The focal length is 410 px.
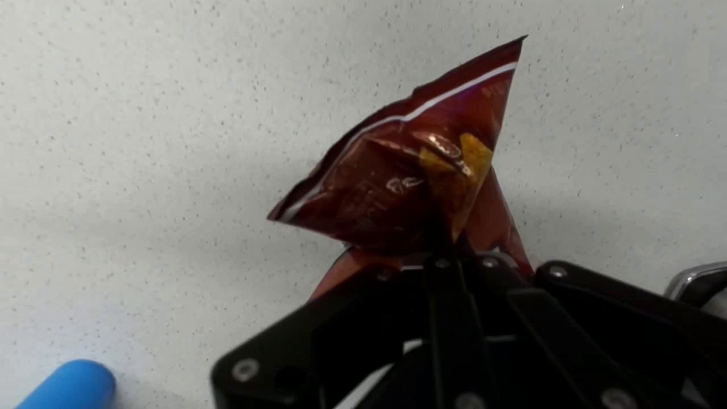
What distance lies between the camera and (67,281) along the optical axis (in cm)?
38.4

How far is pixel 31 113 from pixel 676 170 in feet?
1.880

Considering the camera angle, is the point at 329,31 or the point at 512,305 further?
the point at 329,31

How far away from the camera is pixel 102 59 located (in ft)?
1.057

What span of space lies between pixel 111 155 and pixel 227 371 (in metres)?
0.330

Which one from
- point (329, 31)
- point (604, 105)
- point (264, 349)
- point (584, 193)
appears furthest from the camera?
point (584, 193)

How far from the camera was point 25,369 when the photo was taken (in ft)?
1.350

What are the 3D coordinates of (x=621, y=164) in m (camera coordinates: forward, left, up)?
(0.394, -0.241, 0.034)

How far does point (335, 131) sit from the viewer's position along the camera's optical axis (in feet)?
1.174

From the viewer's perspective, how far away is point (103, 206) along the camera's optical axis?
363 mm

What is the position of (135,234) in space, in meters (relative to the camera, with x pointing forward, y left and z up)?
(0.374, 0.209, -0.031)

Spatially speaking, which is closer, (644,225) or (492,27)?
(492,27)

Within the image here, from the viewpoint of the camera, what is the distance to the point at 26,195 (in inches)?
13.90

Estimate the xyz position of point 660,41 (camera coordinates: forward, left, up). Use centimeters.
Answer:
(35.6, -25.2, 13.6)

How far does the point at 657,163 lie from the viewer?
1.302 ft

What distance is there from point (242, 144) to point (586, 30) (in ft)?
1.003

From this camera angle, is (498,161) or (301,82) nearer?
(301,82)

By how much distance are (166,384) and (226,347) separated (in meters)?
0.077

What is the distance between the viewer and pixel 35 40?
0.313 m

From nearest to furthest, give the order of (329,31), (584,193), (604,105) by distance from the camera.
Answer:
(329,31), (604,105), (584,193)

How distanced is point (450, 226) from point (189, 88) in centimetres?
27.5

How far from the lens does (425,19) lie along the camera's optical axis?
33.3cm

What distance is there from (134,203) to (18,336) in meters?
0.186
